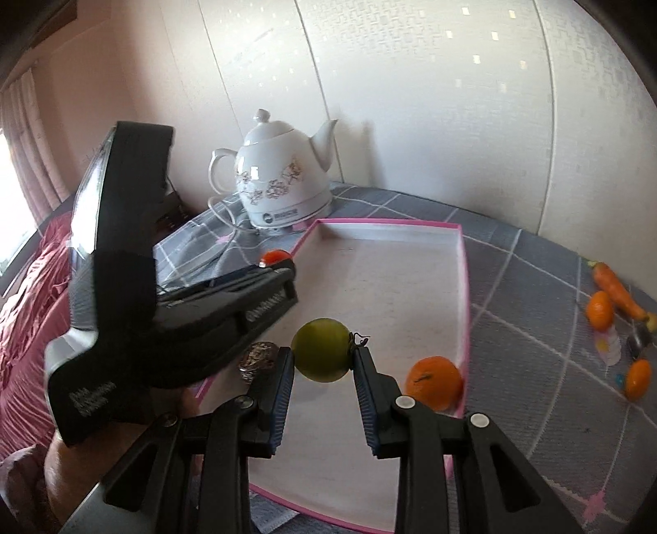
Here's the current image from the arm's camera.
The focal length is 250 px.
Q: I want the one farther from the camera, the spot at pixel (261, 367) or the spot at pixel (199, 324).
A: The spot at pixel (261, 367) is more distant.
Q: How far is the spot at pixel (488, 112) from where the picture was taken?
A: Roughly 21.7 cm from the viewpoint.
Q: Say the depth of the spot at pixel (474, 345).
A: 18.7 cm from the camera.
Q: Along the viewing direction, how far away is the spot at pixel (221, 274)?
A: It's roughly 30.1 cm from the lens.
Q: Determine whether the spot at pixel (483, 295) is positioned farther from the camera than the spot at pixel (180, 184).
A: No
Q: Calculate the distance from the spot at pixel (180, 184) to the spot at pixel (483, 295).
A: The distance is about 212.6 cm.
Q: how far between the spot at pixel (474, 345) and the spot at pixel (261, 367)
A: They're about 18.1 cm apart.
